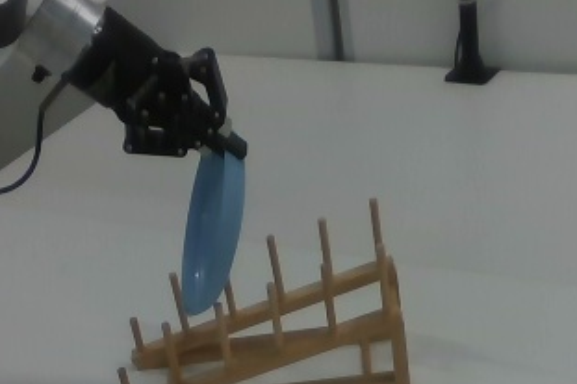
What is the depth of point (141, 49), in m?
0.975
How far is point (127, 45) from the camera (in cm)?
96.6
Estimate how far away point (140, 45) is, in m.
0.975
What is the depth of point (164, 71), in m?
0.992
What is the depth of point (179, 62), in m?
0.995
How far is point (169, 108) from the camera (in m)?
1.019
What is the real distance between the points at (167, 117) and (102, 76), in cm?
7.8
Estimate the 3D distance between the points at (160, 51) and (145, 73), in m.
0.023
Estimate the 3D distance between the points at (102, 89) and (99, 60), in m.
0.028
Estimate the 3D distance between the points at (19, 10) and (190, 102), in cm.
19.5
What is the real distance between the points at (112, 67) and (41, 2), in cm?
7.9
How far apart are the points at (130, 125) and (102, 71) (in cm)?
8.4
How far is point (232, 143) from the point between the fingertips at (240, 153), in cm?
1.9
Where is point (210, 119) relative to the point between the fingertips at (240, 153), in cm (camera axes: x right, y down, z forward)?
-2.5, -2.6, -3.6
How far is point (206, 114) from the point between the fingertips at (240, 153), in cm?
5.2
